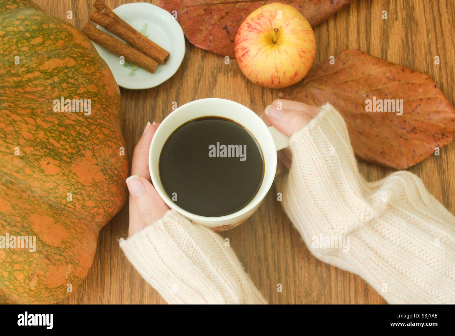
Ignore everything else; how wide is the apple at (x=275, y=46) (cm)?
7.0 centimetres

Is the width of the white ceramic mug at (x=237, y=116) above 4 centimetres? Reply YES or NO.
YES

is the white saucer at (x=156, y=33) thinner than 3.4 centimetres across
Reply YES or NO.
NO

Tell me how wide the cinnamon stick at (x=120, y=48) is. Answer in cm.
1.2 centimetres

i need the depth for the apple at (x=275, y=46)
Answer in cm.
41.4 centimetres

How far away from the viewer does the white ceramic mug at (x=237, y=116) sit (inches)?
14.6 inches

